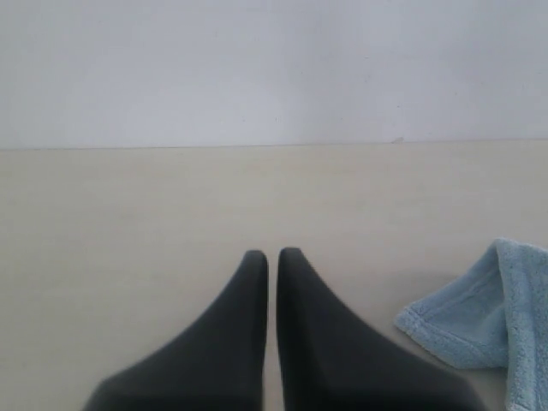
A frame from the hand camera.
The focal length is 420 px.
<question>Is the towel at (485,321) located on the left relative to the gripper in this image?</question>
<answer>No.</answer>
<question>Teleop check: in the wrist view, should I jog up or down to line up with the towel, and how far?</question>
<answer>16.8 cm down.</answer>
<question>8.8 cm forward along the gripper axis — would that still leave it short of the towel?</question>
<answer>Yes.</answer>
